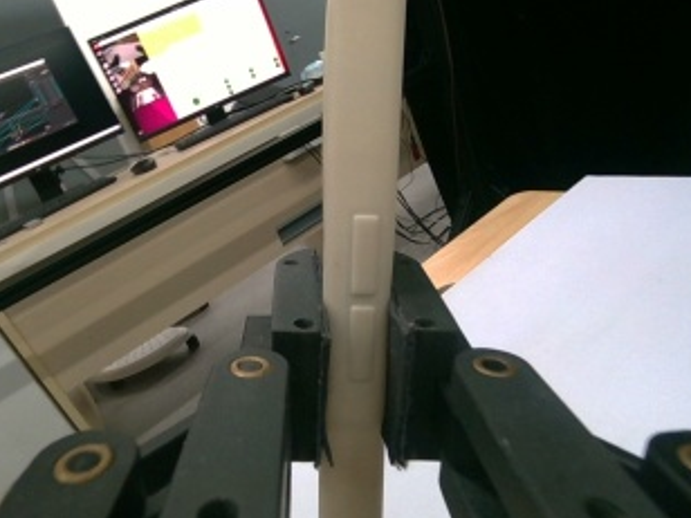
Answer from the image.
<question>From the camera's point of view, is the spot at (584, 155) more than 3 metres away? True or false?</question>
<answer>false</answer>
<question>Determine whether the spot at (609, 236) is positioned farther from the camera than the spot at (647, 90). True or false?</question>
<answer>false</answer>
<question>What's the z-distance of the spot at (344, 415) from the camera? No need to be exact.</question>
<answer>0.1 metres</answer>
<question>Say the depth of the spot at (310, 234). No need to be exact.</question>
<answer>1.7 metres</answer>
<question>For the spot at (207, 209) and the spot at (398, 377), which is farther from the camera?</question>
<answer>the spot at (207, 209)</answer>
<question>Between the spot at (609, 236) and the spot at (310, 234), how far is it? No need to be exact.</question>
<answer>1.2 metres</answer>
